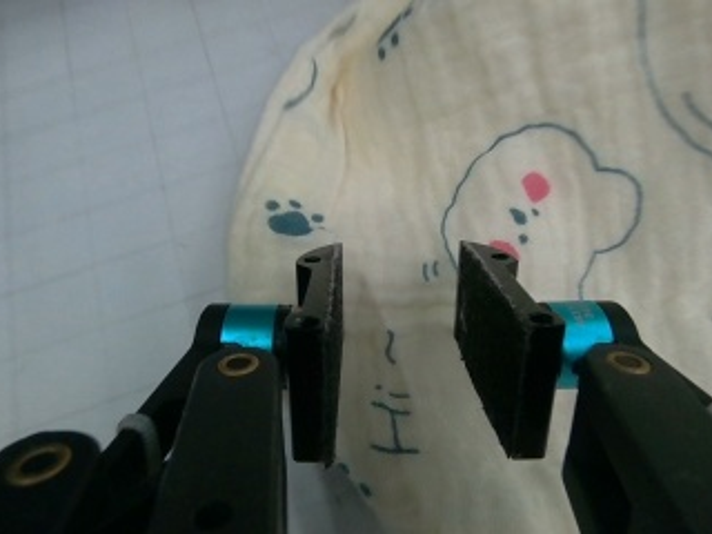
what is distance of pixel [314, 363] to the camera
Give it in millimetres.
The distance from the camera to pixel [314, 363] is 74 millimetres.
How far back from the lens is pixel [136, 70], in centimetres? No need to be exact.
The distance between the lens and pixel [136, 70] is 17 centimetres.
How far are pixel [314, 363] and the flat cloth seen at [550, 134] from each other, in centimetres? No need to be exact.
A straight line from pixel [314, 363] to the flat cloth seen at [550, 134] would be 12 centimetres long.
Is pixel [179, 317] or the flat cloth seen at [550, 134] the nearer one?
The nearer to the camera, of pixel [179, 317] and the flat cloth seen at [550, 134], is pixel [179, 317].
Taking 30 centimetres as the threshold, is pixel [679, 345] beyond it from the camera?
no
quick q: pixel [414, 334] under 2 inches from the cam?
no
